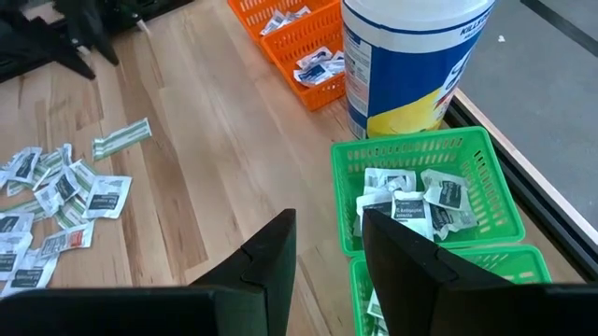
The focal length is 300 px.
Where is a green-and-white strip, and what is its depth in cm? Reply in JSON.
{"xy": [135, 132], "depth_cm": 42.3}
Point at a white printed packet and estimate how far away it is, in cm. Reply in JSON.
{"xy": [110, 187], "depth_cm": 38.6}
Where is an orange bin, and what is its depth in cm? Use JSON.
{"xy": [314, 32], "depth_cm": 41.6}
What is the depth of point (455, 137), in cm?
30.2
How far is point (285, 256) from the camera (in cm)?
7.8
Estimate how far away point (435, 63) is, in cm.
21.9
